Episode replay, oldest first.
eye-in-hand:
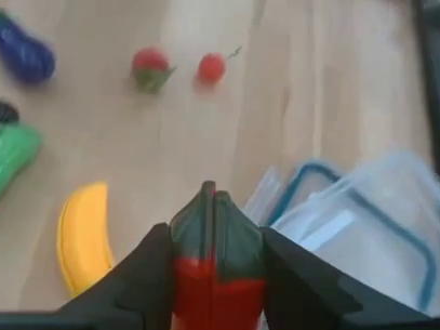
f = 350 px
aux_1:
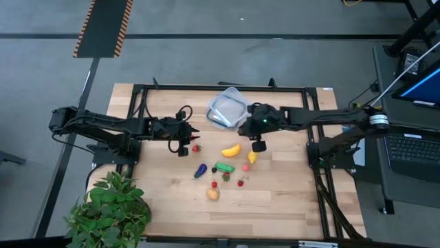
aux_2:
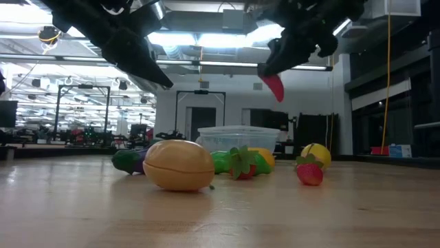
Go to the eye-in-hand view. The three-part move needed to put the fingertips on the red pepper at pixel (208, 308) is 0.4 cm to the left, 0.0 cm down and 2.6 cm back.
